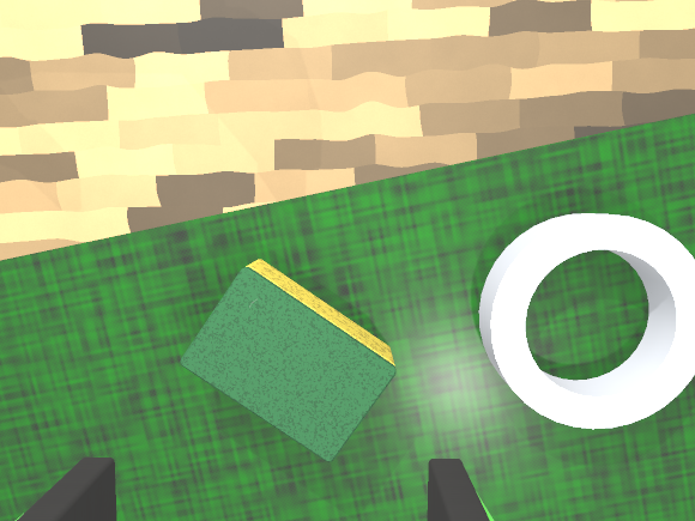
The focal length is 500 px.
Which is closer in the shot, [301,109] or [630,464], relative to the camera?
[301,109]

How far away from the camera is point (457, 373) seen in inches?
11.18

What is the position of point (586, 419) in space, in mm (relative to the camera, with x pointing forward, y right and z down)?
(261, 124, 82)

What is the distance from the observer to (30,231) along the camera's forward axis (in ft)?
0.91

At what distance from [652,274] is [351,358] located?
6.37 inches

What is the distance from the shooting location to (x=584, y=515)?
0.29 meters

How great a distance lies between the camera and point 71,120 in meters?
0.27

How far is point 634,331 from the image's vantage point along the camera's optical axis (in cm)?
28.0

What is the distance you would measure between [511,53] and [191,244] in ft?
0.66

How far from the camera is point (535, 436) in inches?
11.33

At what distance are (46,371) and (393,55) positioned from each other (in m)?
0.26

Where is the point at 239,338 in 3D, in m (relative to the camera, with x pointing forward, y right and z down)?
(0.242, -0.052, 0.037)

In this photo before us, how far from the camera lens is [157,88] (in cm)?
26.8

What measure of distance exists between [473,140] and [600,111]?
0.07m

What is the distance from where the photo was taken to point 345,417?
0.808 feet

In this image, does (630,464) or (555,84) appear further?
(630,464)
